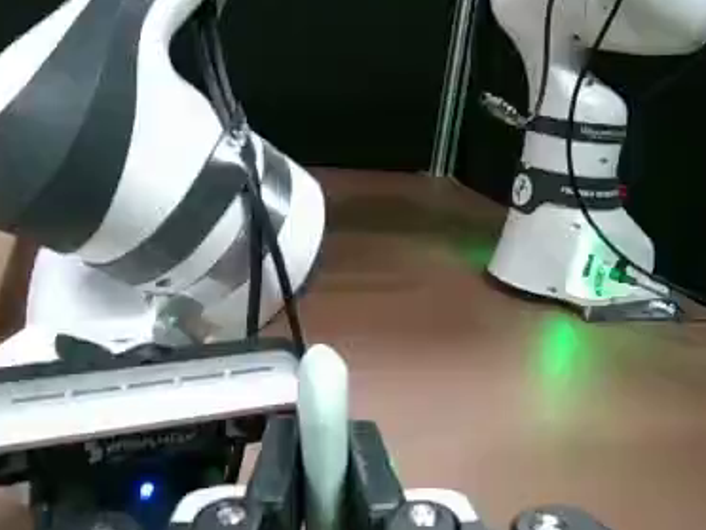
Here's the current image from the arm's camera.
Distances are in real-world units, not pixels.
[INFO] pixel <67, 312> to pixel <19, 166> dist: 4 inches.
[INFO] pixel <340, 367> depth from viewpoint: 6 inches.
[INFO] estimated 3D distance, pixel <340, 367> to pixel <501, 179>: 48 inches.
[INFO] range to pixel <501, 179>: 52 inches.
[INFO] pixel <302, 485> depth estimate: 6 inches.
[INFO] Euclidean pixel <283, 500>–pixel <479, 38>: 54 inches.
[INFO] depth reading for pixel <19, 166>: 11 inches.
